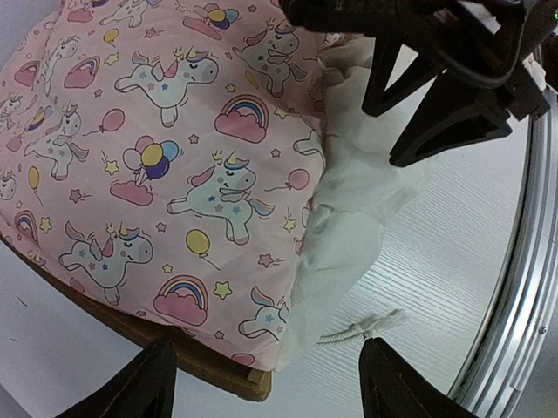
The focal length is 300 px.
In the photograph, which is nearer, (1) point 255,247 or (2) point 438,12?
(2) point 438,12

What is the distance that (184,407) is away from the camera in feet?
0.86

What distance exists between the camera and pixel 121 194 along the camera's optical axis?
0.564 feet

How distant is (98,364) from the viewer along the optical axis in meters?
0.27

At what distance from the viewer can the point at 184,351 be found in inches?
7.22

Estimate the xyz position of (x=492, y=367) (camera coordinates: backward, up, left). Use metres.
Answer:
(-0.252, -0.199, -0.269)

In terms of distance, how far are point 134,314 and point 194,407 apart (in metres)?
0.17

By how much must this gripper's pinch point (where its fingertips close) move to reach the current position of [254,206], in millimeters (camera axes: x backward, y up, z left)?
(-85, 51, 10)

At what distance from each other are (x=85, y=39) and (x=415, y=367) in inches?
17.38

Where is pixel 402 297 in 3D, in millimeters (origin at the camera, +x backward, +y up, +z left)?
(-286, -100, -141)

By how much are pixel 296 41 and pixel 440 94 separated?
130 millimetres

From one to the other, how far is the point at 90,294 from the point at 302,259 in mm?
148

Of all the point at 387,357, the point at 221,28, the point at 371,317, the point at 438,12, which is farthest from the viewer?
the point at 371,317

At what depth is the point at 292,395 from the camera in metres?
0.27

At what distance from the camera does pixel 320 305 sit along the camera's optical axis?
0.20 meters

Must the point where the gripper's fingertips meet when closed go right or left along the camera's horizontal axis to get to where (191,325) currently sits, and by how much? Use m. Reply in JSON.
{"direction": "left", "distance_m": 0.049}

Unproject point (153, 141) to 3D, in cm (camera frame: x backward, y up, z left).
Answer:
(-18.0, 4.0, 7.5)

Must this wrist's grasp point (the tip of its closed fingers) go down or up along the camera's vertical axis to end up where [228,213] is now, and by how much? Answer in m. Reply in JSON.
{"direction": "up", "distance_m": 0.047}

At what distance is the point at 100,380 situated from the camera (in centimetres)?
26.6

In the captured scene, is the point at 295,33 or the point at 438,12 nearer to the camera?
the point at 438,12

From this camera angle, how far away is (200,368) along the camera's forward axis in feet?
0.56

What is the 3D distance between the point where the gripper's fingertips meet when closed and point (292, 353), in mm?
109

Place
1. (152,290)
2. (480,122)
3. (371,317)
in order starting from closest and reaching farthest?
(480,122), (152,290), (371,317)

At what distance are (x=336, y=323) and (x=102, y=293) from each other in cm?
22.0

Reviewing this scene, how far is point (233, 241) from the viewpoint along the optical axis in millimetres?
173

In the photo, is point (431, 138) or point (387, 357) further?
point (431, 138)

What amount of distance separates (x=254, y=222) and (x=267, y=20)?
160 mm
